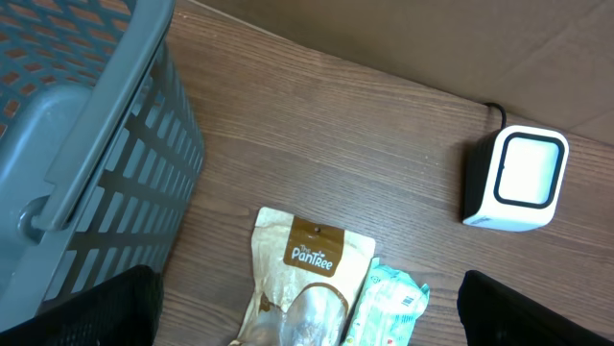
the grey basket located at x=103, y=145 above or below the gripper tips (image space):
Above.
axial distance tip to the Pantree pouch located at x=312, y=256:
21.7 cm.
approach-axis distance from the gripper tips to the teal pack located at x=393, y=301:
19.7 cm.
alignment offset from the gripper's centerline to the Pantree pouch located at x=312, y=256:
0.5 cm right; 17.7 cm down.
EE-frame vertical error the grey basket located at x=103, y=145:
1.9 cm up.
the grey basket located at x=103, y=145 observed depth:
14.9 cm.
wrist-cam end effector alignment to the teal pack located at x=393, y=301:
10.3 cm right; 22.9 cm down.
